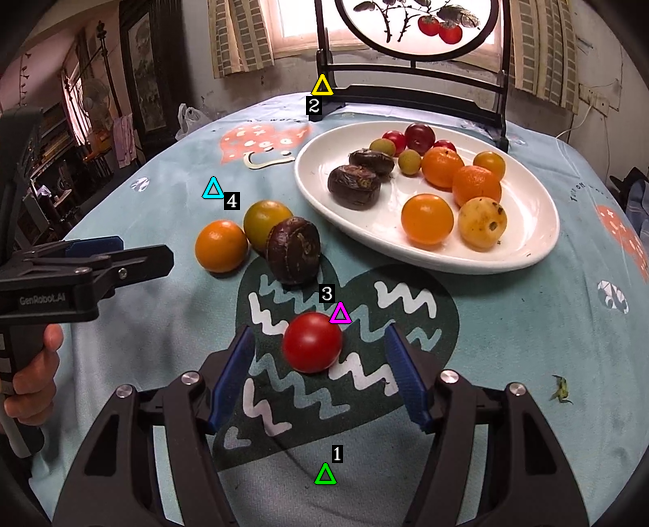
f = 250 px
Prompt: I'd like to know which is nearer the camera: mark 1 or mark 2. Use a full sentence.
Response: Depth-wise, of mark 1 and mark 2, the nearer is mark 1.

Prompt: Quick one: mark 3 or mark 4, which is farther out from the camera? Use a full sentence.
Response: Depth comparison of mark 4 and mark 3: the farther is mark 4.

